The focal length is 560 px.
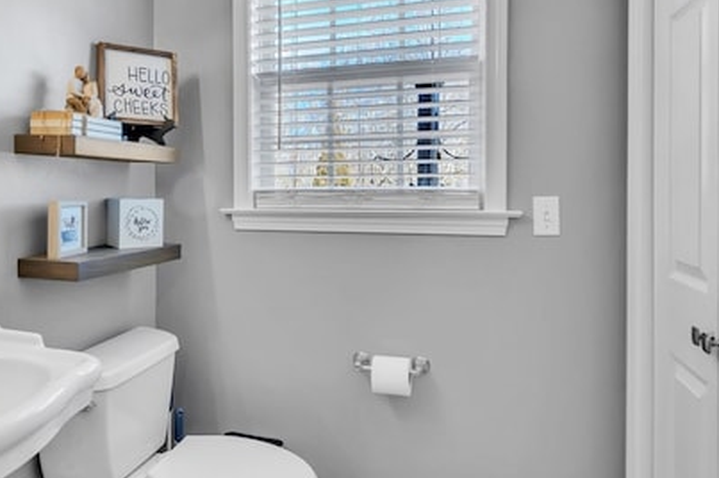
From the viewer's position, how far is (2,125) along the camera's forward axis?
134 centimetres

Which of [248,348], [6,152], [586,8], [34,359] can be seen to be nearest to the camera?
[34,359]

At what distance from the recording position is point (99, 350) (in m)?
1.62

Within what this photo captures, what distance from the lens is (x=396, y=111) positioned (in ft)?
5.90

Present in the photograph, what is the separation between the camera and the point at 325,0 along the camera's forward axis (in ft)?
5.93

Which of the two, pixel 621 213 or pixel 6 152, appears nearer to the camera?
pixel 6 152

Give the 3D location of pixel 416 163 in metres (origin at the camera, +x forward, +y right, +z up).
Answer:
(1.79, 0.17, 0.24)

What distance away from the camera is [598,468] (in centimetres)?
178

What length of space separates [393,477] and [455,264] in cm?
71

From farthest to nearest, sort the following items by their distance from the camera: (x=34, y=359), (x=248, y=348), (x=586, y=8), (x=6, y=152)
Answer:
(x=248, y=348), (x=586, y=8), (x=6, y=152), (x=34, y=359)

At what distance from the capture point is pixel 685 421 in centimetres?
142

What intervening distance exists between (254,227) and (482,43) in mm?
940

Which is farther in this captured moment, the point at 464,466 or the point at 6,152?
the point at 464,466

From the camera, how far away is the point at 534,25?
1680 mm

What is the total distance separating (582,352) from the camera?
1753 mm

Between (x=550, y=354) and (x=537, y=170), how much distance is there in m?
0.54

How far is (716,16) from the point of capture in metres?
1.17

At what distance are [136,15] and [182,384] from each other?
52.6 inches

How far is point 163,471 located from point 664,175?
1.49m

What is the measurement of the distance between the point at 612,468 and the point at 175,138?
1.70 meters

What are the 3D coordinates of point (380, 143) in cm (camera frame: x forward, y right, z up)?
(182, 6, 31)

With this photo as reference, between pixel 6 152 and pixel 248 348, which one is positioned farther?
pixel 248 348

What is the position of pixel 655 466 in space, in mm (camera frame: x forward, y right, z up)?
(1642, 757, -583)
